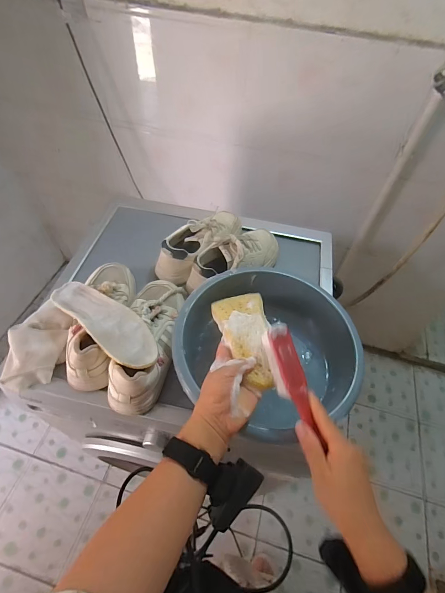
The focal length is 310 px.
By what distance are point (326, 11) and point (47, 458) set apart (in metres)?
1.675

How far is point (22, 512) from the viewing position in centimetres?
112.2

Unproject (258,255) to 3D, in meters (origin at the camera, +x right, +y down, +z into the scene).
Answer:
(0.080, -0.090, 0.684)

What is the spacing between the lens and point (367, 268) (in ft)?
3.934

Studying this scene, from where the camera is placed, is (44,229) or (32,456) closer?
(32,456)

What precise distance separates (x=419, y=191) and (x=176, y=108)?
0.803 metres

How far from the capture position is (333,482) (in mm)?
334

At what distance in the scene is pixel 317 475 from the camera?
13.58 inches

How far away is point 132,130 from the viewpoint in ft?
3.538

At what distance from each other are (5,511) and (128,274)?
1.100 m

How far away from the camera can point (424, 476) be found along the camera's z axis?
1286 millimetres

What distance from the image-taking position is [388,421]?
1.409 m

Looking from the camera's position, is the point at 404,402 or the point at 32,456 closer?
the point at 32,456

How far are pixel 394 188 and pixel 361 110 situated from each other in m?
0.244

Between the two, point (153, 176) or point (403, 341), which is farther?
point (403, 341)

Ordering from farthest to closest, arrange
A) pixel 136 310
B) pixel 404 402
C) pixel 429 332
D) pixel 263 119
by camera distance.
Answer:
1. pixel 429 332
2. pixel 404 402
3. pixel 263 119
4. pixel 136 310

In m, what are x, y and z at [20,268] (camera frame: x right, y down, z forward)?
(-0.952, -0.134, 1.454)

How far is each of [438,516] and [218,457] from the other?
1379 millimetres

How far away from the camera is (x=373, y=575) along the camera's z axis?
0.302 meters

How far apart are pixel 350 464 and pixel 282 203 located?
3.036 feet

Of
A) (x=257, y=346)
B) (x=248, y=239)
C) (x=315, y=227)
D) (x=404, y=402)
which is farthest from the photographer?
(x=404, y=402)

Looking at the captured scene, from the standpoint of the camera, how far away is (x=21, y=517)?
111.5cm

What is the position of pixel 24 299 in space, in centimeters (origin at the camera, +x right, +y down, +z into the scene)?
(-96.1, 1.5, 149.7)
